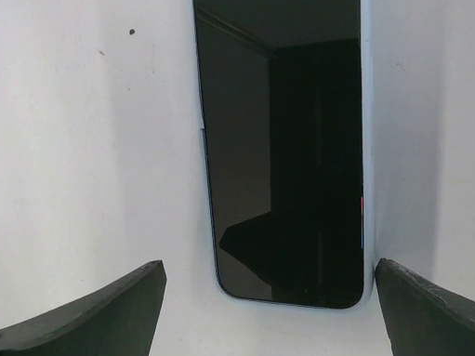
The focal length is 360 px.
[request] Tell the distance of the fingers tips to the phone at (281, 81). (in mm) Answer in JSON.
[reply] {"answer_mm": 74}
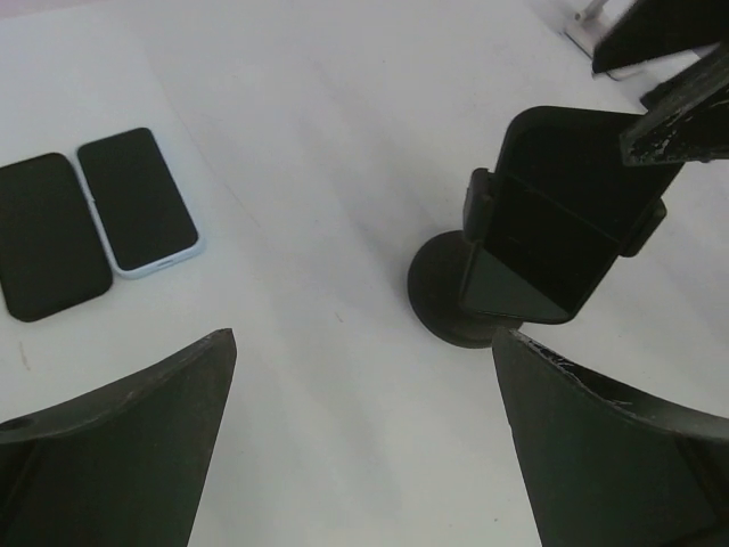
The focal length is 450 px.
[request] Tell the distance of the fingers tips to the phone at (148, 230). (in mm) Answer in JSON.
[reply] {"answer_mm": 300}
